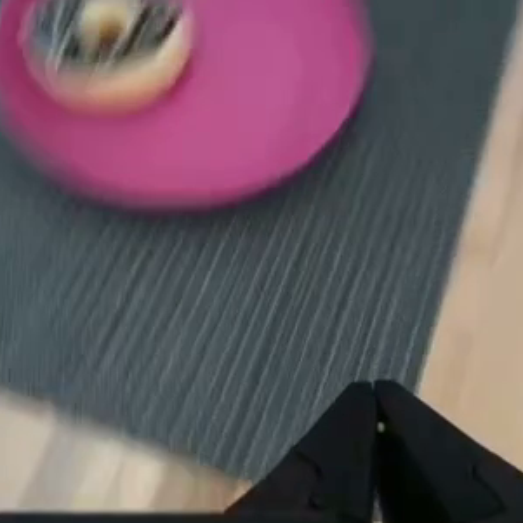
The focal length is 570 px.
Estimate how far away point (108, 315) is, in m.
0.272
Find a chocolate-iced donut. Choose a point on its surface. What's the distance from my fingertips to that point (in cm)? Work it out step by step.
Where the fingertips would meet: pixel (377, 410), depth ≈ 11.0 cm
Chocolate-iced donut: pixel (106, 39), depth ≈ 28.7 cm
Ahead = object depth − fingertip depth = 28.7 − 11.0 = 17.7 cm
Right of the fingertips ≈ -12.2 cm
Down from the fingertips ≈ -15.9 cm
Distance = √(ahead² + right² + down²) = √(17.7² + (-12.2)² + (-15.9)²) = 26.7 cm
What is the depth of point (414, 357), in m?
0.279
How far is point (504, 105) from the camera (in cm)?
33.9
